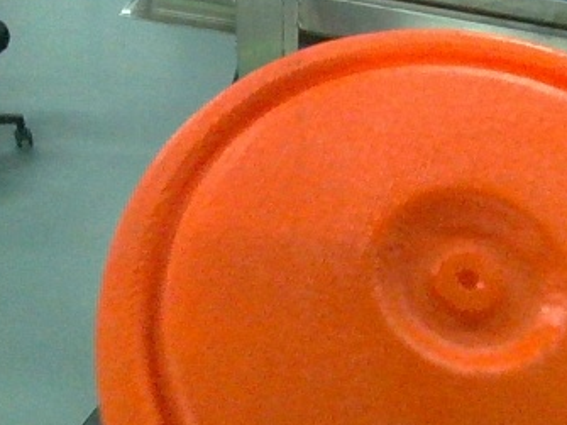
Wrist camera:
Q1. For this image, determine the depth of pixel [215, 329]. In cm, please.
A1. It's 8.1 cm away.

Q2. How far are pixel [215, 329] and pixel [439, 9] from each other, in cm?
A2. Close to 71.4 cm.

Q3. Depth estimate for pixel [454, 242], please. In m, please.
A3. Around 0.081 m.

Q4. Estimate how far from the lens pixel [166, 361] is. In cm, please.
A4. The depth is 8.1 cm.

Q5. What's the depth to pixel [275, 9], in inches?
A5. Maybe 27.4 in.

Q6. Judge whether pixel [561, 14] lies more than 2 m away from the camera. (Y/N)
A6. N

